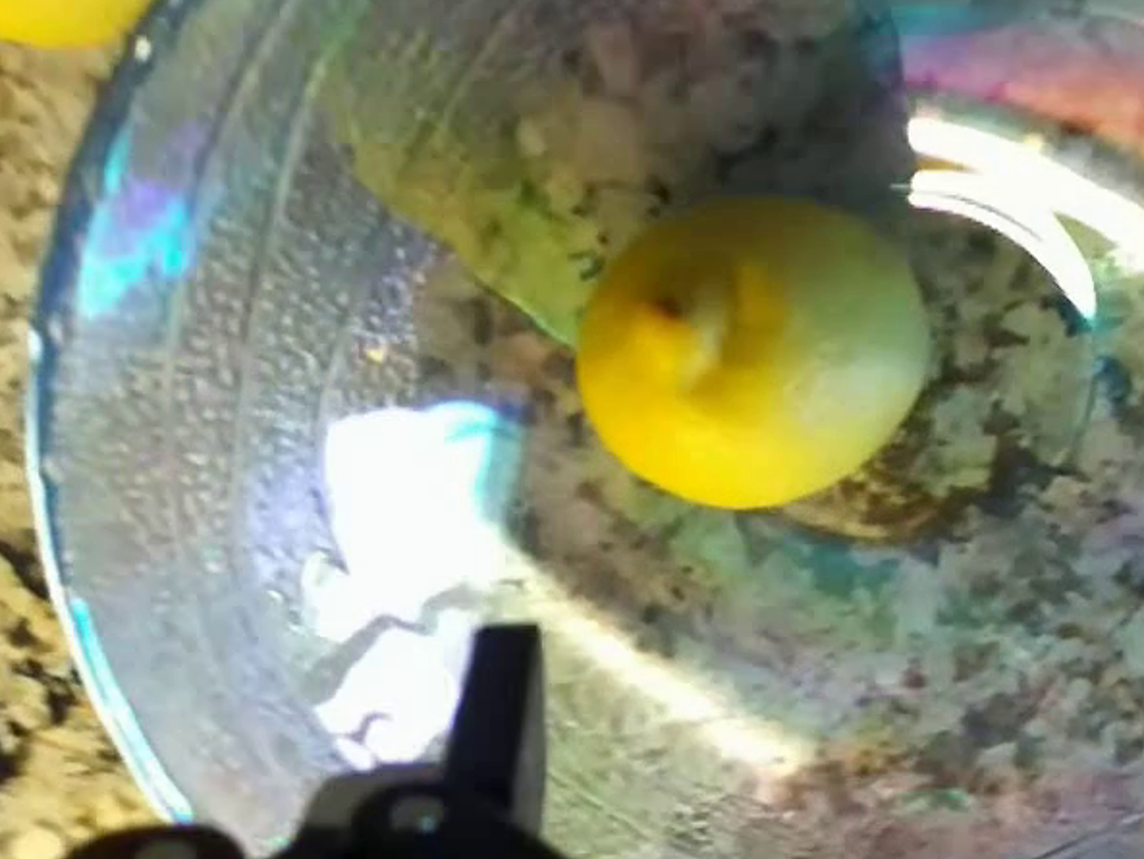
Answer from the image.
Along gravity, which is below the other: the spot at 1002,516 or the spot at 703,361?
The spot at 1002,516
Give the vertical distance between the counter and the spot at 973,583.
0.0 cm
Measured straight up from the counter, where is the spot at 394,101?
5.3 cm
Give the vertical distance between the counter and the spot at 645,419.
6.2 cm
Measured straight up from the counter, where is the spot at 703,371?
6.3 cm
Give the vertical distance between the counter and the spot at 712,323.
5.9 cm
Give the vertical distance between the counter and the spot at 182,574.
8.1 cm
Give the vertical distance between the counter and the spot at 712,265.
4.9 cm
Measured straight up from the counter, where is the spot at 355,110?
5.9 cm
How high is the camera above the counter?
30.0 cm
